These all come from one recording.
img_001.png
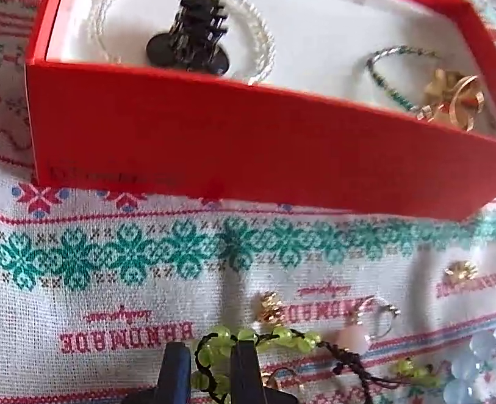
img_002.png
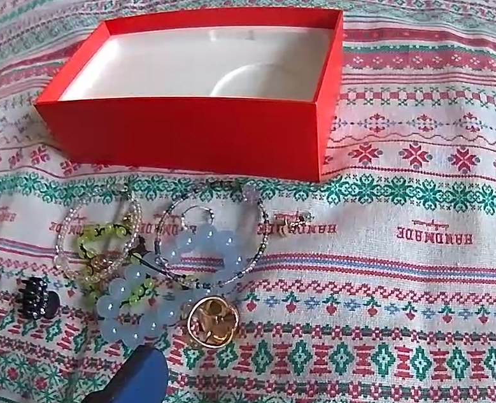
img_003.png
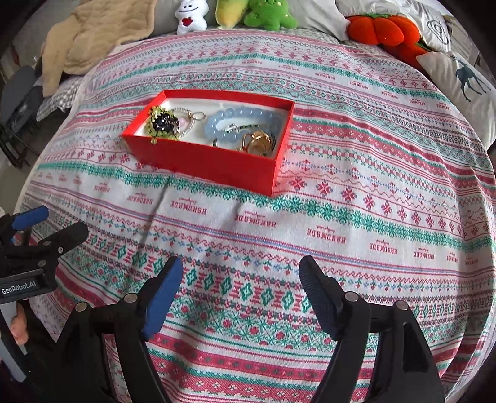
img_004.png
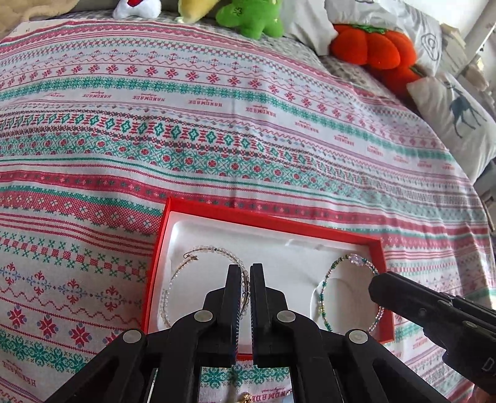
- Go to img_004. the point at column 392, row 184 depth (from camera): 33.4 centimeters
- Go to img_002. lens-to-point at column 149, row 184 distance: 23.4 centimeters
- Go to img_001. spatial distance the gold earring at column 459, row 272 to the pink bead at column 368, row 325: 5.6 centimeters
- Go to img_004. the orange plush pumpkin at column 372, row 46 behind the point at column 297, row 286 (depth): 34.3 centimeters
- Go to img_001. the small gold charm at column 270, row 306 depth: 14.3 centimeters
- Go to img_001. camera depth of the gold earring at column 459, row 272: 18.0 centimeters
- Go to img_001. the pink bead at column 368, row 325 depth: 15.6 centimeters
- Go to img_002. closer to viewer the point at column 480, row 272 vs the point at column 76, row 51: The point at column 480, row 272
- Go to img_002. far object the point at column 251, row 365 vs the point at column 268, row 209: The point at column 268, row 209
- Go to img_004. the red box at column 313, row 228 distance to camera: 17.1 centimeters
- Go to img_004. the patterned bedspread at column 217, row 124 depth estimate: 24.4 centimeters
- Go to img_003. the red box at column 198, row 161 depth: 18.4 centimeters
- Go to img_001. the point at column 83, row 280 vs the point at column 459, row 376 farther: The point at column 459, row 376
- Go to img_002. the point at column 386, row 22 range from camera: 28.1 centimeters
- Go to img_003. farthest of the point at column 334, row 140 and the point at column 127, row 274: The point at column 334, row 140
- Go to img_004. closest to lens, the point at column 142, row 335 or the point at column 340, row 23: The point at column 142, row 335
